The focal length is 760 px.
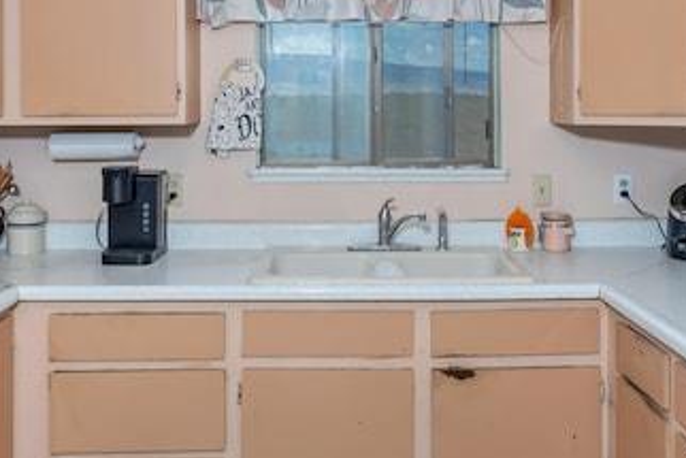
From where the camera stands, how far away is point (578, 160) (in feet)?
9.02

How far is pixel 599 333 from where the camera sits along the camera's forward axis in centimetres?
217

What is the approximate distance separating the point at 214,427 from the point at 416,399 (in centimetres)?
57

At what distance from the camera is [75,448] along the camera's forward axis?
86.8 inches

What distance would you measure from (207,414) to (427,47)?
4.79 ft

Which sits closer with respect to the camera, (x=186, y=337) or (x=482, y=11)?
(x=186, y=337)

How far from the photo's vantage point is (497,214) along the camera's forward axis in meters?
2.76

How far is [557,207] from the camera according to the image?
9.04 feet

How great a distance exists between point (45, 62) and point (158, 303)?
0.86 meters

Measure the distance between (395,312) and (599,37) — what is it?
107 centimetres

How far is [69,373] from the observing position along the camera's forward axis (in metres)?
2.18

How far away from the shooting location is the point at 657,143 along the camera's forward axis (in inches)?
108

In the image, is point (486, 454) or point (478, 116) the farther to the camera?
point (478, 116)

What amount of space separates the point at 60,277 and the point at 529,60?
1732 mm

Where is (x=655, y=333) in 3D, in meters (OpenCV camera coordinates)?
(0.72, 0.24, 1.79)

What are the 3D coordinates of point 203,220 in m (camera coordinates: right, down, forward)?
(-0.49, -0.04, 2.74)

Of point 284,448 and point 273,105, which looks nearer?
point 284,448

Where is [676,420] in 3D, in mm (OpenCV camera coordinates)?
(746, 423, 1748)

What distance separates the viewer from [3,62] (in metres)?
2.36

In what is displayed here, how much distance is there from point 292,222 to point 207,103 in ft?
1.72

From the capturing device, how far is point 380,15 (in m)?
2.57
